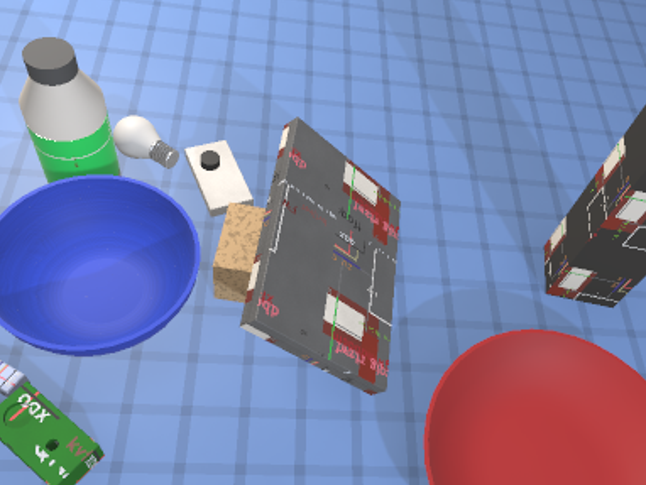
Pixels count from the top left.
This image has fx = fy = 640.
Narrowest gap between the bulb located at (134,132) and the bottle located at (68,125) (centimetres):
0.6
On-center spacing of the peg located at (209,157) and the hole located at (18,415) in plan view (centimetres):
23.7
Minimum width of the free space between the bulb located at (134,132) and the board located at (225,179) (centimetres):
0.9
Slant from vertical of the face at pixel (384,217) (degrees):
52
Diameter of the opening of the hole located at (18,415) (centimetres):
1.6
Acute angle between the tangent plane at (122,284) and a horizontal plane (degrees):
0
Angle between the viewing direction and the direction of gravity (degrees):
35
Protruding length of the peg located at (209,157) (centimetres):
0.7
